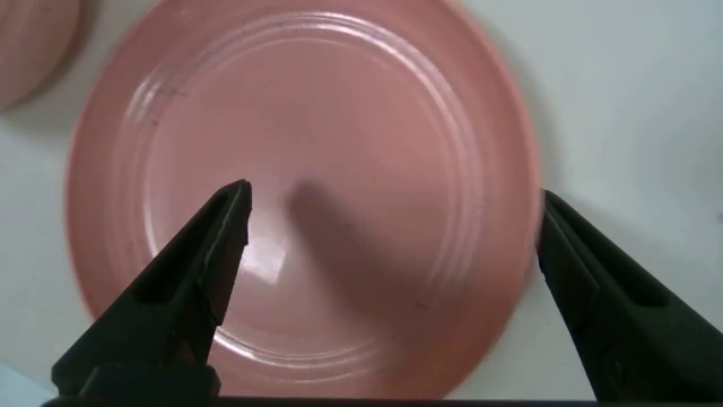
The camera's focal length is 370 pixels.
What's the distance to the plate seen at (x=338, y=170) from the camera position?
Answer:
6.3 inches
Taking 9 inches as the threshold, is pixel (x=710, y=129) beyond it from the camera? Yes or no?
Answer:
no
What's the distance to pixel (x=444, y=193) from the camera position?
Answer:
5.9 inches
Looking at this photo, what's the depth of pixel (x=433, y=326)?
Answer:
5.7 inches
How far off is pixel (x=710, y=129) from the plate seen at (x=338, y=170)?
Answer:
5.9 inches
